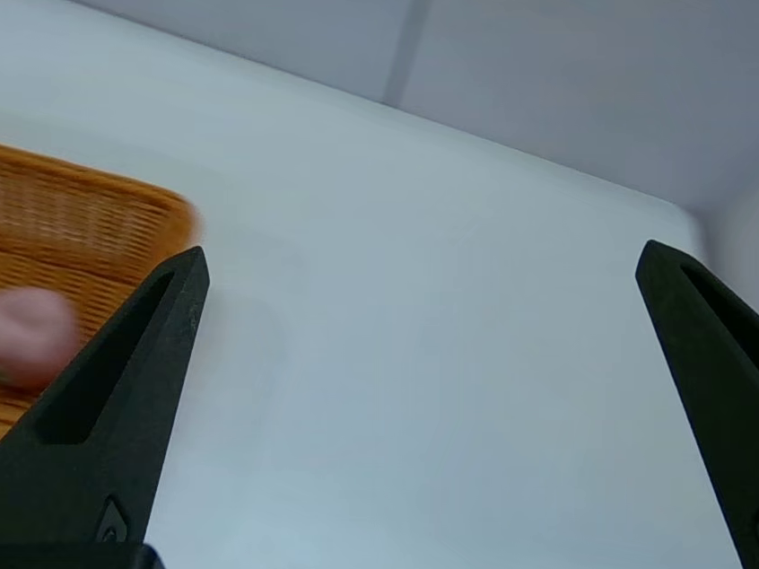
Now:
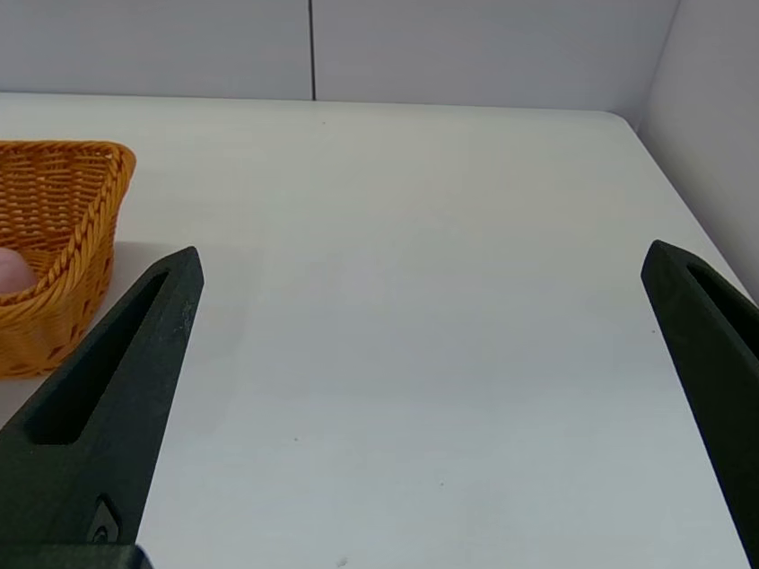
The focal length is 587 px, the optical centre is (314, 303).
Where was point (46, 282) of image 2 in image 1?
hidden
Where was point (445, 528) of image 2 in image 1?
out of view
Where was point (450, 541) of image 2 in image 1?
out of view
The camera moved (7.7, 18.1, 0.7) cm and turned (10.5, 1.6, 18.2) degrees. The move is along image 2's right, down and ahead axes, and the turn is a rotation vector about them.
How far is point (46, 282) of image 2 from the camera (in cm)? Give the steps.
Match in image 1: hidden, so can't triangulate
Depth ≈ 35.7 cm
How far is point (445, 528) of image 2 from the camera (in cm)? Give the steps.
Match in image 1: out of view, so can't triangulate
Depth ≈ 32.2 cm
